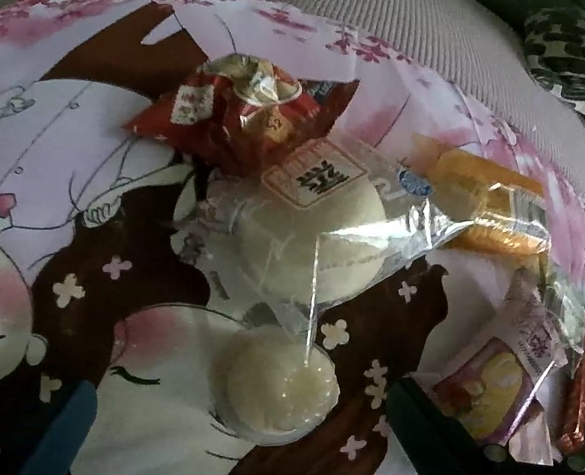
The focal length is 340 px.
Question: How far away from the viewer does the point at (396, 374) sit? Measure in cm.
Answer: about 14 centimetres

Question: From where this photo was taken, how far away is the point at (280, 459)? Measure in cm.
Answer: about 11 centimetres

Question: What's the depth to the point at (182, 255)? Measure in cm.
Answer: about 13 centimetres

Question: Find the distance between the point at (232, 24) and the camera. Measure in cm.
Answer: about 21 centimetres

Question: Length of the straight line joining the point at (396, 374) and the point at (133, 278)? Measure in cm.
Answer: about 12 centimetres

Question: How far does the point at (154, 385) lie from the point of view of this shot? Measure in cm.
Answer: about 11 centimetres

Question: what is the distance from camera to the point at (489, 132) minus the distance to the point at (133, 278)
Measure in cm.
Answer: about 13 centimetres

